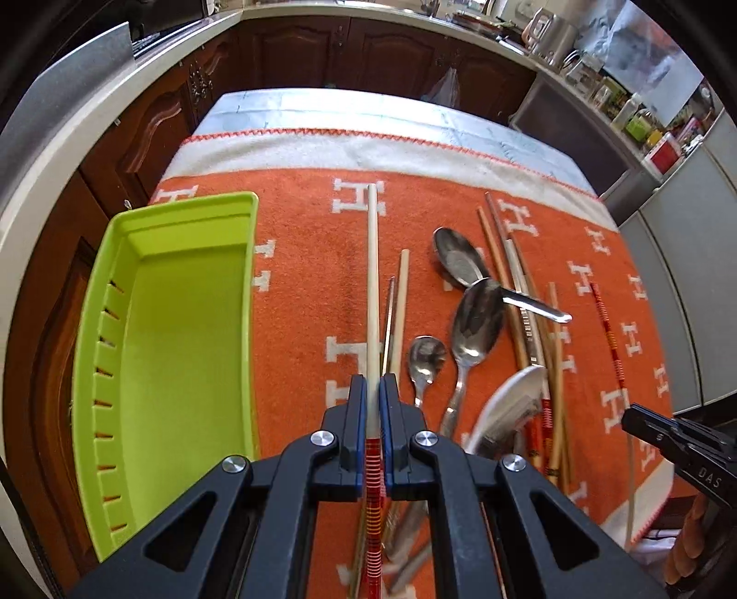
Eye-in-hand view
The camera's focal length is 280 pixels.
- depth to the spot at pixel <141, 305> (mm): 158
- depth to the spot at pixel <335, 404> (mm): 164
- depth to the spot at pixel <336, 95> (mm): 321
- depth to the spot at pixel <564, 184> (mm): 340
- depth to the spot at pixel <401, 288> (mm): 199
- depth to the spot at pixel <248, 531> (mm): 55
